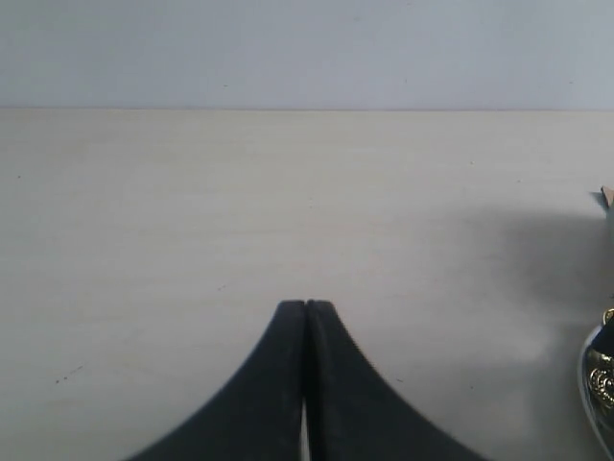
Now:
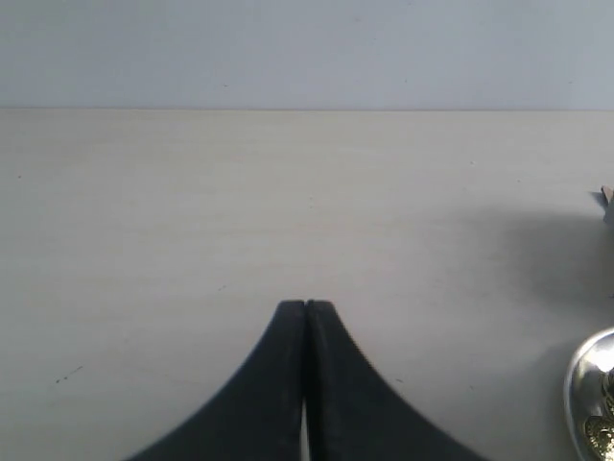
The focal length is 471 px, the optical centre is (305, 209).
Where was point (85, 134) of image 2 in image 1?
[86, 136]
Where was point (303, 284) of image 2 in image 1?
[303, 285]
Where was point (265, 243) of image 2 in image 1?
[265, 244]
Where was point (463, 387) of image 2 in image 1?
[463, 387]
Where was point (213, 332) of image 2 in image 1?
[213, 333]
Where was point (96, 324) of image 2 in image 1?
[97, 324]
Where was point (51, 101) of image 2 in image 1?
[51, 102]
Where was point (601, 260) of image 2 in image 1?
[600, 260]
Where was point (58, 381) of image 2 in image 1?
[59, 382]
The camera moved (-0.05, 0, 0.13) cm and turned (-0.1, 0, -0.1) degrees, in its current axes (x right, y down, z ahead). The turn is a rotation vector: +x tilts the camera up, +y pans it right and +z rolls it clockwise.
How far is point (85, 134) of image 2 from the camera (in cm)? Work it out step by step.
Match in image 1: (86, 136)
Lens distortion: small
Without the rotation = (86, 136) rotated by (0.1, 0, 0.1) degrees = (86, 135)
Disparity in x = 86 − 85 = 1 px, too small to triangulate
Depth ≈ 56.6 cm
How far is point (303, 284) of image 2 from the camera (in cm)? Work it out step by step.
Match in image 1: (303, 285)
Lens distortion: small
Without the rotation = (303, 285) rotated by (0.1, 0, 0.1) degrees = (303, 284)
Disparity in x = 303 − 303 = 0 px, too small to triangulate
Depth ≈ 37.8 cm
